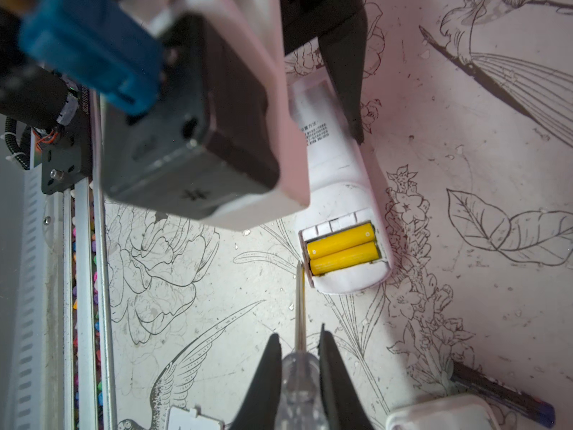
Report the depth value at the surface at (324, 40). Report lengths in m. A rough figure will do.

0.10m

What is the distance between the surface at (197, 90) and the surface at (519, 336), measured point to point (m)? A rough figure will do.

0.18m

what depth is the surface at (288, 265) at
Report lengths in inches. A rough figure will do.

7in

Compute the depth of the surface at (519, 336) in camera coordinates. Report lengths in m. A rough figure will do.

0.12m

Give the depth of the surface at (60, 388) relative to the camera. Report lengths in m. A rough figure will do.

0.24m

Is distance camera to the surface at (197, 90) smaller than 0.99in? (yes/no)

no

